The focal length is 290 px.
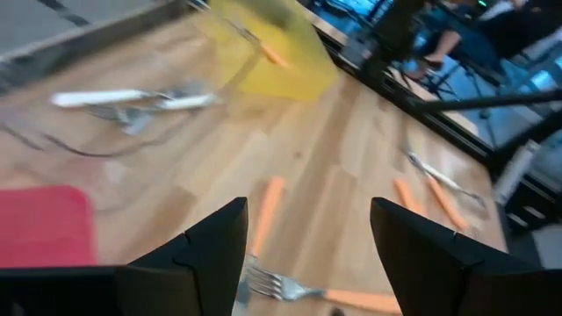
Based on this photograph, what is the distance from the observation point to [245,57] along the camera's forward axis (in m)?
0.513

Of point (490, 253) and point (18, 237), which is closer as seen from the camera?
point (490, 253)

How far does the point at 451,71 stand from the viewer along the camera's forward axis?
2.484 meters

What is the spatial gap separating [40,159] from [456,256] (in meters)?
0.341

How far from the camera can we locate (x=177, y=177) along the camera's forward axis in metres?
0.319

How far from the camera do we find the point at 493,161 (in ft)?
2.207

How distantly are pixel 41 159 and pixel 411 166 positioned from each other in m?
0.545

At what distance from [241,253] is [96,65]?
15.03 inches

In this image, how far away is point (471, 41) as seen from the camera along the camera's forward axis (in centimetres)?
204.0

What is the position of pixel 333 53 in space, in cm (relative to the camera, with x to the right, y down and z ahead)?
(11.3, -24.4, 64.7)

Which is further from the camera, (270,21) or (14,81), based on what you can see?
(270,21)

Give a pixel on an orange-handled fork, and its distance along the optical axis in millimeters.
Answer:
(349,298), 314 millimeters

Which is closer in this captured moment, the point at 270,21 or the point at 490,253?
the point at 490,253

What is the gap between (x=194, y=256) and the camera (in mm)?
62

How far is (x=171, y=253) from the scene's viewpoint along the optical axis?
0.208 ft

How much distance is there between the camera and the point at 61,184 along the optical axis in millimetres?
263

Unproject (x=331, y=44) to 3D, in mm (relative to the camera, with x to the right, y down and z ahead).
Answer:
(113, -277, 675)

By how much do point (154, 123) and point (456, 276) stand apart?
1.161ft
